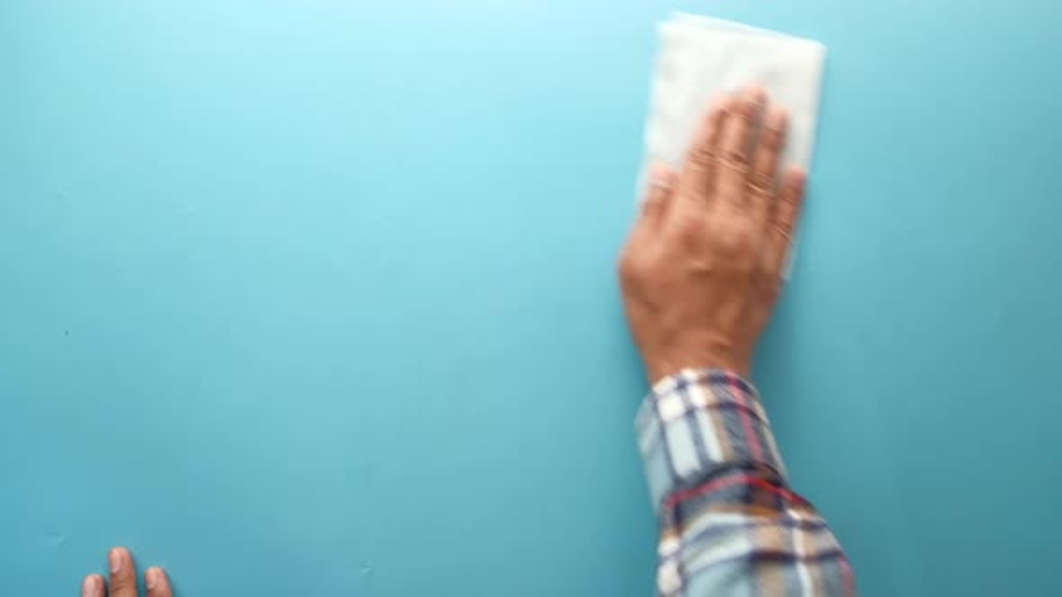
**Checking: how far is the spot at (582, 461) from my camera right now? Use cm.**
66.9 centimetres

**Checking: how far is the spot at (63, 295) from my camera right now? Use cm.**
66.8 centimetres

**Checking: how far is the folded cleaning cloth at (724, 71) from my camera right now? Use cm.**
65.3 centimetres

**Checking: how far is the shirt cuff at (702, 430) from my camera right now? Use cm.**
60.9 centimetres

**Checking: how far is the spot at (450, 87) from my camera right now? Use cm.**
65.8 centimetres

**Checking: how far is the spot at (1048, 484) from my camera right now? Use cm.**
67.5 centimetres

